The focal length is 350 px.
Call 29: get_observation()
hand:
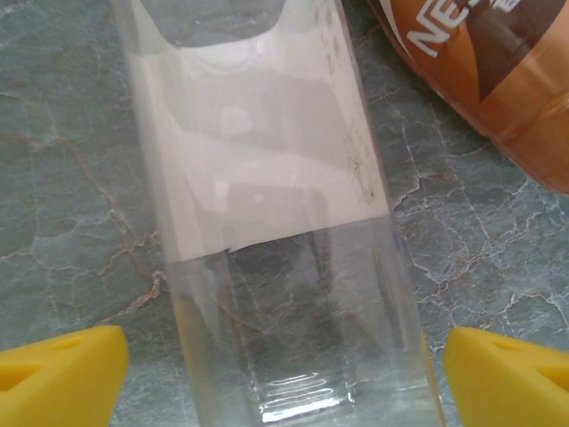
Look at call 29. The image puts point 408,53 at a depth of 116 millimeters.
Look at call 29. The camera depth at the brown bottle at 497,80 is 96 millimeters.
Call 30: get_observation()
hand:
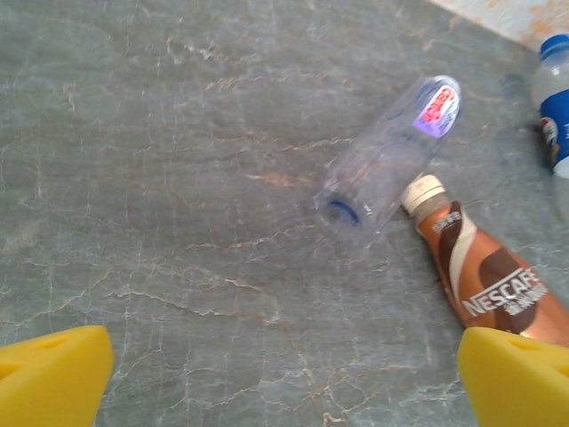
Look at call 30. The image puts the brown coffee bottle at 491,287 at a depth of 225 millimeters.
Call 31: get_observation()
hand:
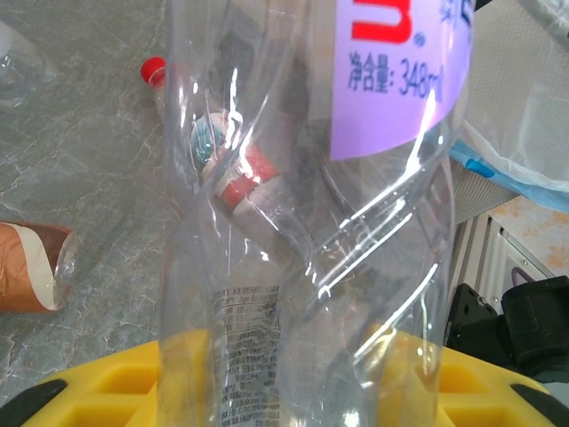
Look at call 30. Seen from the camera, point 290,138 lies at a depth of 281 millimeters.
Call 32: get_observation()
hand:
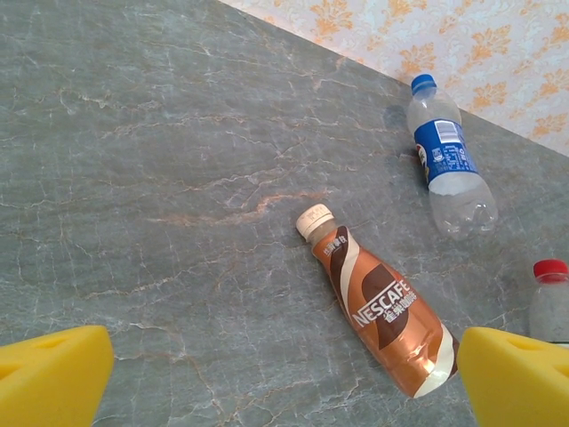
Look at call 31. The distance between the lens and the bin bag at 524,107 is 293 millimeters.
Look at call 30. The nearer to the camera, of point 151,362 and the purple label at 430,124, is point 151,362.
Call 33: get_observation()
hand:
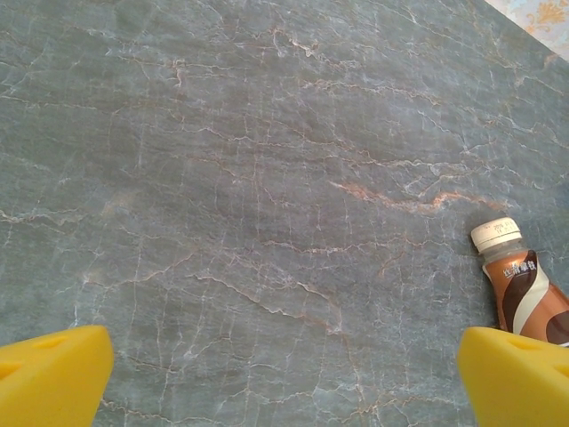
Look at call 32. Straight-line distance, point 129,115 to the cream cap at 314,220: 185 millimeters.
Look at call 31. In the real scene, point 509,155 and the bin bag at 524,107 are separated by 41 millimeters, point to point.
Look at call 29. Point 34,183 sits 127 millimeters from the camera.
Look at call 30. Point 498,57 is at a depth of 419 millimeters.
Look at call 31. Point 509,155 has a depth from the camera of 310 millimeters.
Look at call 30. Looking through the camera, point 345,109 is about 311 millimeters away.
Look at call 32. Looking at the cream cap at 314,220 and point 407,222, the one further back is point 407,222.
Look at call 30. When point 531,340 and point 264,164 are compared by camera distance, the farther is point 264,164.
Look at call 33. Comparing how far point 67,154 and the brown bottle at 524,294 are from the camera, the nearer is point 67,154.
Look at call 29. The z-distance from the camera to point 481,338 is 82 millimeters.
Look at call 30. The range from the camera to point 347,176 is 222 millimeters.
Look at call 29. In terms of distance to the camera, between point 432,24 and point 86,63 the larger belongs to point 86,63.
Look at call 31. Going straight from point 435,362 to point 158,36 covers 520 millimeters.
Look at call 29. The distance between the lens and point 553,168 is 95 millimeters.
